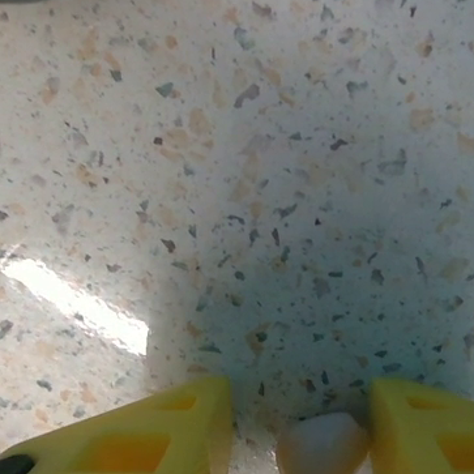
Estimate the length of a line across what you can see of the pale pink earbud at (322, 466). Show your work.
True span ≈ 1.4 cm
Endpoints: (278, 466), (359, 466)
Span in pixels = 359 − 278 = 81 px
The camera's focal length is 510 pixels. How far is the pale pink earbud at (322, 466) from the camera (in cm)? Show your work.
Distance = focal length × true span / span in pixels = 510 × 1.4 / 81 = 8.8 cm
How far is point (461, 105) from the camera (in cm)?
8.5
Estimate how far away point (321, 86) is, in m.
0.085
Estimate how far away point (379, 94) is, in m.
0.085
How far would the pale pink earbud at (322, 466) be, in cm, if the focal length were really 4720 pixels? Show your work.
Distance = focal length × true span / span in pixels = 4720 × 1.4 / 81 = 81.6 cm
